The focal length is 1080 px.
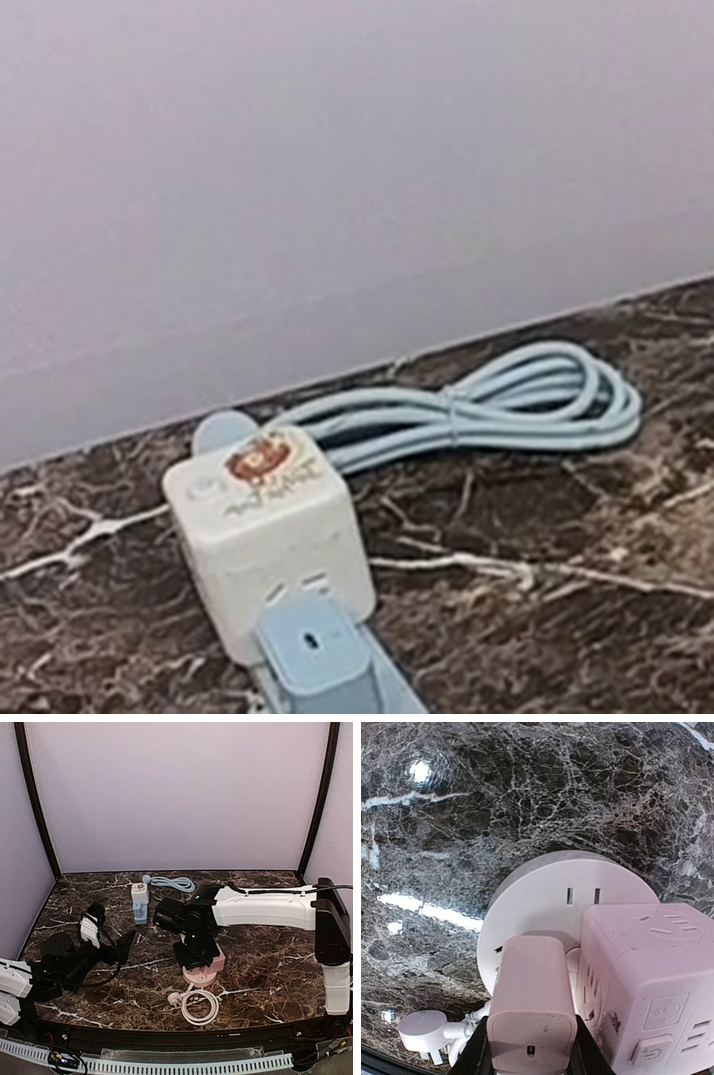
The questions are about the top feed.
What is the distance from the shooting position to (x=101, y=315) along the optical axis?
1.951 ft

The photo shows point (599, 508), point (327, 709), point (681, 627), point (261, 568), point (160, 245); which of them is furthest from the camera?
point (160, 245)

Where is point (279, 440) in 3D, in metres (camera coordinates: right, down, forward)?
(-0.028, 0.029, 0.387)

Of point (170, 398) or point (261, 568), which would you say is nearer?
point (261, 568)

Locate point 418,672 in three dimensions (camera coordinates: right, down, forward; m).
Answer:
(0.021, 0.117, 0.390)

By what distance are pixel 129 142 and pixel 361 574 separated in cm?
29.9

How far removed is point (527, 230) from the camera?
65.8 centimetres

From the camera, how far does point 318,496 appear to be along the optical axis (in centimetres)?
35.1

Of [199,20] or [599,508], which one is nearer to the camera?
[599,508]

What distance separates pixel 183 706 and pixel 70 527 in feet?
0.498

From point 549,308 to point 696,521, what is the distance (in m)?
0.263

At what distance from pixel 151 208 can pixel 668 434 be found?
0.981 ft

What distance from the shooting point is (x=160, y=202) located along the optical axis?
58.2 centimetres

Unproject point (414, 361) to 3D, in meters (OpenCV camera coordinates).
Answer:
(0.033, 0.003, 0.618)

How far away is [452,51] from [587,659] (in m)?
0.362

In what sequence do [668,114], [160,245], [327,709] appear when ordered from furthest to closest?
[668,114] → [160,245] → [327,709]

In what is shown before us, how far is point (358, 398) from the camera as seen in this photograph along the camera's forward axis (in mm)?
515

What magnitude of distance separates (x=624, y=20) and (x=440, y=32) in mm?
122

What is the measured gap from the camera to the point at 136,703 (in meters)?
0.398

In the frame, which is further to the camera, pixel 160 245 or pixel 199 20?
pixel 160 245

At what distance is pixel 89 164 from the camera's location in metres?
0.561

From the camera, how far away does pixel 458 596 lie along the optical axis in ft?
1.401

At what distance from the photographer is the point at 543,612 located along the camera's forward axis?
41.0 centimetres
